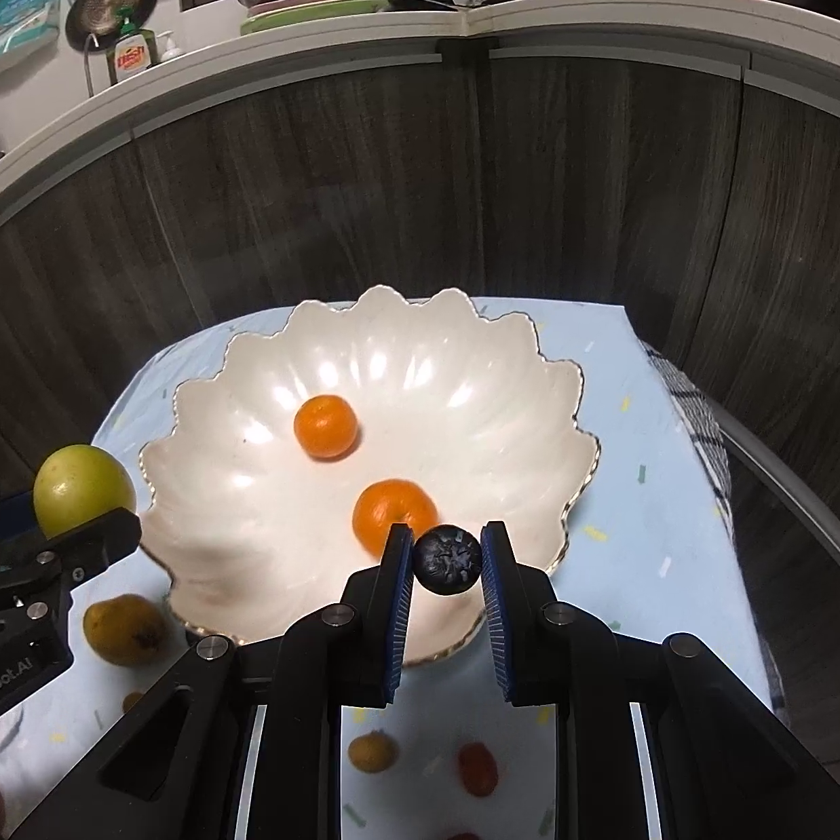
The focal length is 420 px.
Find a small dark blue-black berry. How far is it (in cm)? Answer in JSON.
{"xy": [448, 559], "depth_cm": 11.1}
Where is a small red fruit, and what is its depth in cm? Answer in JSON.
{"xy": [478, 767], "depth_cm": 14.8}
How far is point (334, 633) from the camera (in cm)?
6.7
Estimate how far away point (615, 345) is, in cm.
34.7
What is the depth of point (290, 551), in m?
0.241
